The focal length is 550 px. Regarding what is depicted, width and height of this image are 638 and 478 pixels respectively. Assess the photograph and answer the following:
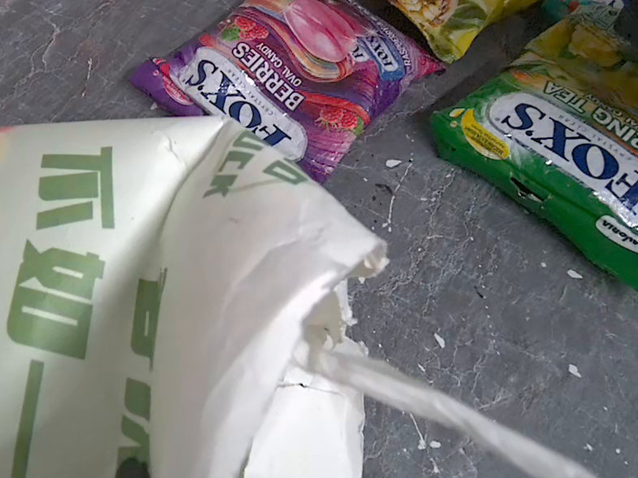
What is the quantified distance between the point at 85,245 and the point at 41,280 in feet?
0.038

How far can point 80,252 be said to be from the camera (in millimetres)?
107

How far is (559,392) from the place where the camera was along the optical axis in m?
0.313

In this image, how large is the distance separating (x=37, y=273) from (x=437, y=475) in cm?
22.6

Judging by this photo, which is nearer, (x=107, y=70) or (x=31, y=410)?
(x=31, y=410)

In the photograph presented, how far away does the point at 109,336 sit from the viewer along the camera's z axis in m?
0.103

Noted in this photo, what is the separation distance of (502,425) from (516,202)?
0.398 feet

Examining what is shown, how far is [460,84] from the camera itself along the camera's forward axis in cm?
39.8

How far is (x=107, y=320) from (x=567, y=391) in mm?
265

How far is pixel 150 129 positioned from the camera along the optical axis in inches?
4.78

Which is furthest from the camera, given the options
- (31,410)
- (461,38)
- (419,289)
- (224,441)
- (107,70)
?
(461,38)

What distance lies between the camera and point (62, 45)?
0.348 metres

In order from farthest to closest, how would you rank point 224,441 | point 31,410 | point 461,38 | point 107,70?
point 461,38 → point 107,70 → point 31,410 → point 224,441

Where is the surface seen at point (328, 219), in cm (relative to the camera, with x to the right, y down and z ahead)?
(0.1, -0.3, 9.9)

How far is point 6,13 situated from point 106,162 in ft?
1.082

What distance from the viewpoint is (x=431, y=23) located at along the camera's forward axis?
0.379 meters

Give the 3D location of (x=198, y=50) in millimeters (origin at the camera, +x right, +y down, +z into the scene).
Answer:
(-76, -113, 335)

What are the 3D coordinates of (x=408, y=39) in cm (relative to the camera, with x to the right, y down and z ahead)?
(5.2, -11.9, 36.6)

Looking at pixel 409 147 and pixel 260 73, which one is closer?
pixel 260 73

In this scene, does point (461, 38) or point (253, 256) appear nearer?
point (253, 256)

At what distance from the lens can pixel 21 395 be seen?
9.7 centimetres

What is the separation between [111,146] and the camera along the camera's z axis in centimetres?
11.7

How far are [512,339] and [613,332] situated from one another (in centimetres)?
5.1
